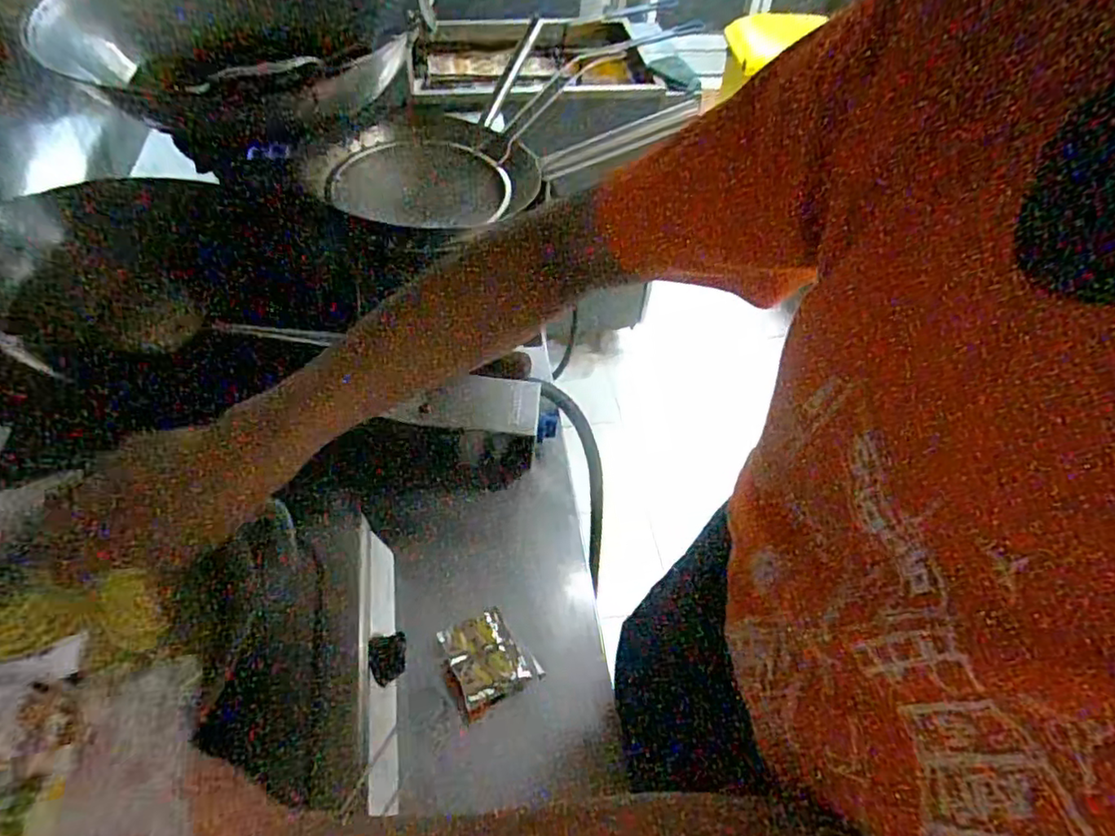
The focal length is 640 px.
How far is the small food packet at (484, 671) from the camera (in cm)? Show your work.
Opposite edges: (457, 623), (507, 698)
True size ≈ 9.1 cm
Apparent size = √((507 − 457)² + (698 − 623)²) = 90 px
Depth = focal length × true size / apparent size = 640 × 9.1 / 90 = 64.7 cm
